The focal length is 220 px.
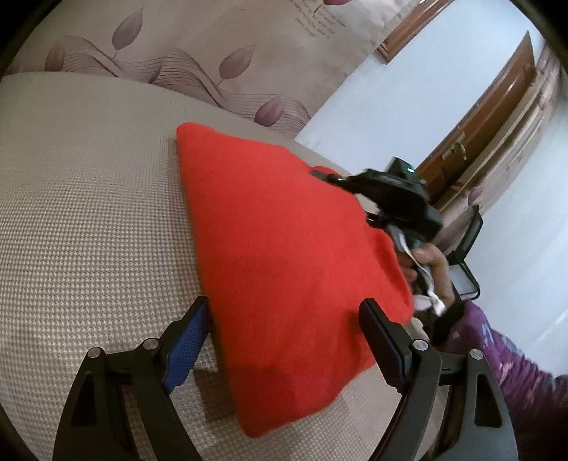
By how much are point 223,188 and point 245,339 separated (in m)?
0.101

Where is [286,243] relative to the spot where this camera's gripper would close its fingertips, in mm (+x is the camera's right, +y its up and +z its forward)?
(1, 33, 1)

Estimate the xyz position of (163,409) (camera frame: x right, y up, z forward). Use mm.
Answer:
(-36, -50, 42)

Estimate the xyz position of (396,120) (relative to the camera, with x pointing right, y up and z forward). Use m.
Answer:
(0.347, 0.373, 0.545)

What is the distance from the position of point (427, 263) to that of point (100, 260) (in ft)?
0.977

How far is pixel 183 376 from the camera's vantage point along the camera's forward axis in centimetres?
6.9

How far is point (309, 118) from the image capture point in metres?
0.477

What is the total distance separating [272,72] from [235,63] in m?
0.082

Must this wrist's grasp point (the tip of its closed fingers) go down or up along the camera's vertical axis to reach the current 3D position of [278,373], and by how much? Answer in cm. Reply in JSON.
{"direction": "down", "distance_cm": 3.0}

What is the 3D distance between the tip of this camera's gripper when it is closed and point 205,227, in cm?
6.6

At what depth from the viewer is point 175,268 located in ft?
0.402

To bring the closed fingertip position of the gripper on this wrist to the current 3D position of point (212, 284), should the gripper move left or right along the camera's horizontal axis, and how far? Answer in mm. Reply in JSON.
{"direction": "left", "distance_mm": 40}

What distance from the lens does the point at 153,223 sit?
0.132 meters

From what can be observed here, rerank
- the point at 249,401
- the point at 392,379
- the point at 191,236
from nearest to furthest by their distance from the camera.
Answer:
the point at 392,379, the point at 249,401, the point at 191,236

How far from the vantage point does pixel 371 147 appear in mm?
614

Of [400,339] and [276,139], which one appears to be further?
[276,139]

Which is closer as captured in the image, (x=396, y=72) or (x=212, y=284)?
(x=212, y=284)

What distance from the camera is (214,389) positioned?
89 millimetres

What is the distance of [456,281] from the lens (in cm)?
125.9

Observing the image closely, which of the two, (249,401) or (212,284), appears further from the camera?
(212,284)

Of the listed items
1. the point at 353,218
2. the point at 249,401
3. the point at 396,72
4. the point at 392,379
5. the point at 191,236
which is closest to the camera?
the point at 392,379

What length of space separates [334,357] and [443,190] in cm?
125.1

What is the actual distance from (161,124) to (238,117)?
0.697 feet

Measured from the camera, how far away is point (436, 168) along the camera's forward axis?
80.9 cm

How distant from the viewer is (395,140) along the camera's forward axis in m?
0.614

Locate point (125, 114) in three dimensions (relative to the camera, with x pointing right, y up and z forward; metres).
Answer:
(-0.194, 0.152, 0.181)

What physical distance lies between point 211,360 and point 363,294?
0.339ft
